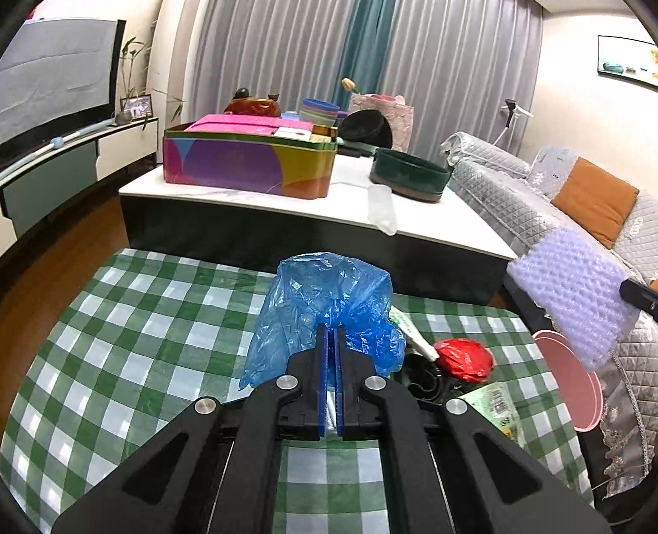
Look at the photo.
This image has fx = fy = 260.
Prompt: Which object lies further away from the lens, the green-and-white checked cloth seen at (132,354) or the crumpled blue plastic bag seen at (327,303)?
(1) the green-and-white checked cloth
(2) the crumpled blue plastic bag
Response: (1)

Prompt: what is distance of the surface at (294,60) to the camera
(1) 20.2 in
(2) 59.9 in
(3) 11.7 in
(4) 34.8 in
Response: (2)

Prompt: closest to cam between the surface at (222,395) and the surface at (412,289)?
(1) the surface at (222,395)
(2) the surface at (412,289)
Response: (1)

Prompt: Kindly provide the distance between the surface at (334,90) and the crumpled blue plastic bag seen at (327,303).
(1) 80.2 in
(2) 155.2 in
Response: (1)

Prompt: What's the distance to the surface at (334,90) from the camera position?
(1) 64.9 in
(2) 131.4 in
Response: (1)

